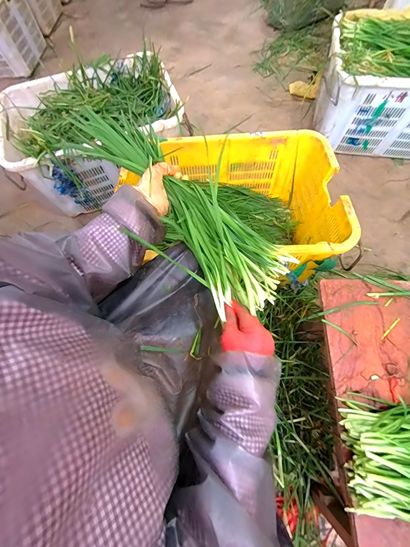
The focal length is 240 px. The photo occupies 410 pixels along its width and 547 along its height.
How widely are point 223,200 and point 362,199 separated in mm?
726

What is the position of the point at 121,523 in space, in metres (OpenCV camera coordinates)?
(-0.070, 0.209, 0.198)

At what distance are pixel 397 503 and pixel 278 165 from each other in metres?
0.966

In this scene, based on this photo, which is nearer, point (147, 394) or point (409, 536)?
point (147, 394)

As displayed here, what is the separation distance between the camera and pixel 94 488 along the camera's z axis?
0.198 meters

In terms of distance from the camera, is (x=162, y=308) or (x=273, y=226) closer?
(x=162, y=308)

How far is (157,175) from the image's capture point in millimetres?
439

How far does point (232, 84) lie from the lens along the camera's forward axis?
149.1cm

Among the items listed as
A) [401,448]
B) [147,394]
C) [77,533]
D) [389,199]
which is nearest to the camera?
[77,533]

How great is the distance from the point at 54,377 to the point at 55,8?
2.861 m

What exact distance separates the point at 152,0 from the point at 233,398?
9.425 feet

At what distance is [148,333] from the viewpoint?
46.4 cm

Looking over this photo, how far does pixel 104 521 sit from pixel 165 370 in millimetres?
241

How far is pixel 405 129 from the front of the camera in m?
1.082

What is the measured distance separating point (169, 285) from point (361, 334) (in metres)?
0.435

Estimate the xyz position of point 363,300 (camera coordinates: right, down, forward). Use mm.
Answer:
(364, 62, 545)

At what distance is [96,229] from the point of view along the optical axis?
38.6 centimetres

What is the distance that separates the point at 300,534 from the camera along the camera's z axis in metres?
0.651

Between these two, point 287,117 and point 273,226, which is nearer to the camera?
point 273,226

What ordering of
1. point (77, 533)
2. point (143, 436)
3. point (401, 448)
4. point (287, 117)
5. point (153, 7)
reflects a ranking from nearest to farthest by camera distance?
point (77, 533) → point (143, 436) → point (401, 448) → point (287, 117) → point (153, 7)

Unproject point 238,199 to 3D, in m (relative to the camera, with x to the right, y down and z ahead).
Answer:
(0.143, -0.318, 1.012)

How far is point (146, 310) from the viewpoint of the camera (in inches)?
17.07

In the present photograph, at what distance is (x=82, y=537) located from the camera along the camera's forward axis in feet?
0.575
